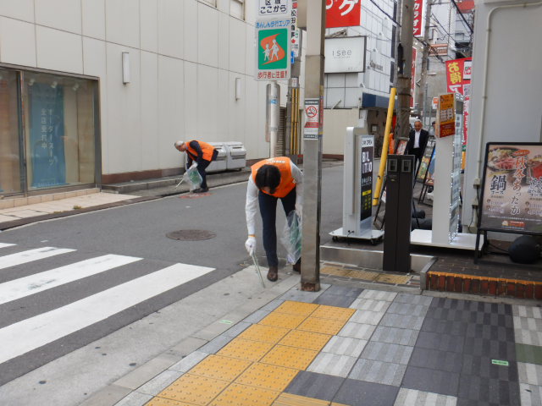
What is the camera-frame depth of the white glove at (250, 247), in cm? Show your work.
Edges: (252, 236), (250, 256)
True size parallel to the image plane ≈ 18.4 cm
Size in pixels = sqrt((252 - 250)^2 + (256 - 236)^2) = 20 px
Focal length ≈ 530 px
Distance from the camera = focal length * true size / size in pixels = 530 * 18.4 / 20 = 487.6 cm
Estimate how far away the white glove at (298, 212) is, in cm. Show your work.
Edges: (299, 203), (299, 219)
True size parallel to the image plane ≈ 15.4 cm
Size in pixels = 219 - 203 = 16 px
Distance from the camera = focal length * true size / size in pixels = 530 * 15.4 / 16 = 510.1 cm
